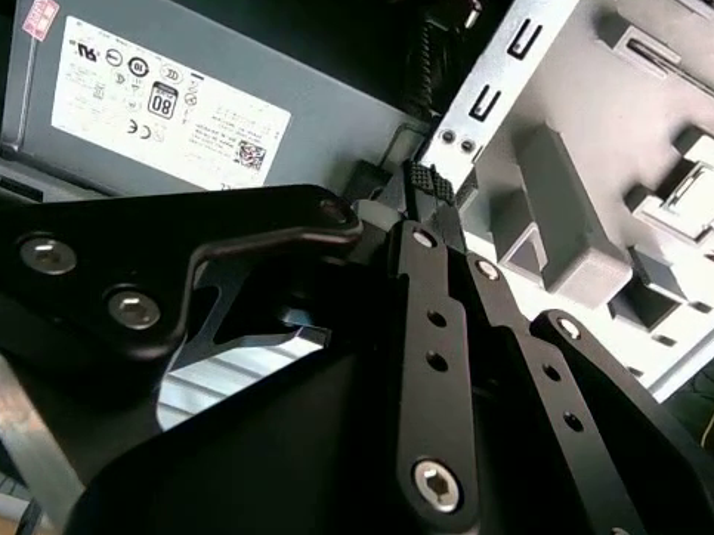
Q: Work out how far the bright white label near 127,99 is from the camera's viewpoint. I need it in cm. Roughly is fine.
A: 20 cm.
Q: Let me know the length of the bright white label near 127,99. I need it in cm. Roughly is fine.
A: 8 cm.
